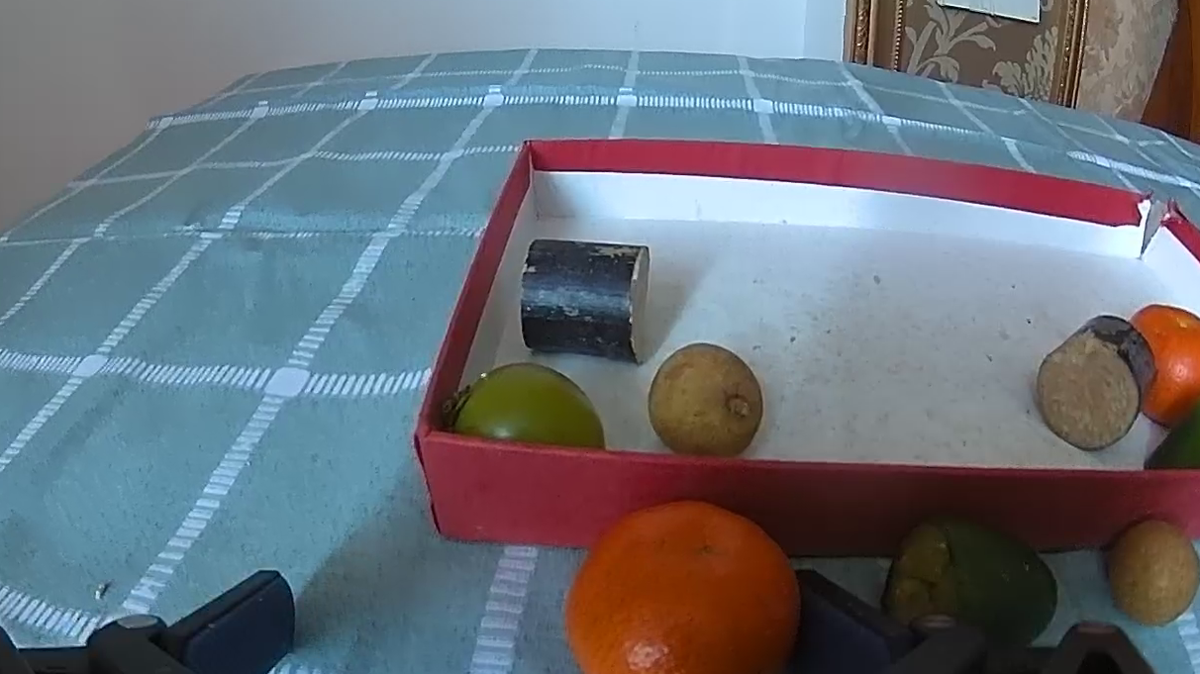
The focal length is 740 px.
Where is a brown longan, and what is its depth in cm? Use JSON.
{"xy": [707, 399], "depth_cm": 17.0}
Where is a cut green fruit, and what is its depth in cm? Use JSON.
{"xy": [974, 579], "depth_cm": 12.1}
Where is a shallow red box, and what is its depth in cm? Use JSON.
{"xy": [855, 490], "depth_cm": 13.8}
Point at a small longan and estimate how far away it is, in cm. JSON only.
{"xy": [1154, 571], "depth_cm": 12.2}
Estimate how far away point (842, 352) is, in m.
0.22
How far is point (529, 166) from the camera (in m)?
0.29
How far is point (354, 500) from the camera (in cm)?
18.2
